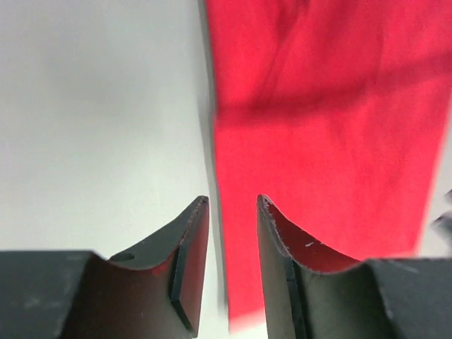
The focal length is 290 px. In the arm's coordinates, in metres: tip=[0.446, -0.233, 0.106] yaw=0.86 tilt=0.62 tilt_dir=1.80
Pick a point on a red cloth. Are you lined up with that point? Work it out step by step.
Red cloth: at (336, 76)
Spot straight below the gripper: (186, 148)
Offset right in the picture: about 0.129 m
Offset up in the picture: about 0.049 m
Picture right, in the arm's axes = (cos(yaw), sin(yaw)) = (cos(0.86), sin(0.86)) = (0.652, 0.758)
Picture up, in the arm's axes = (-sin(yaw), cos(yaw)) = (-0.758, 0.652)
Move = offset right * picture right + offset up * picture up = 0.129 * (0.652, 0.758) + 0.049 * (-0.758, 0.652) = (0.047, 0.130) m
New position = tip + move = (0.446, -0.233) + (0.047, 0.130) = (0.493, -0.103) m
Length of the move = sqrt(0.047^2 + 0.130^2) = 0.138 m
Lined up (within 0.02 m)? 0.138 >= 0.02, so no
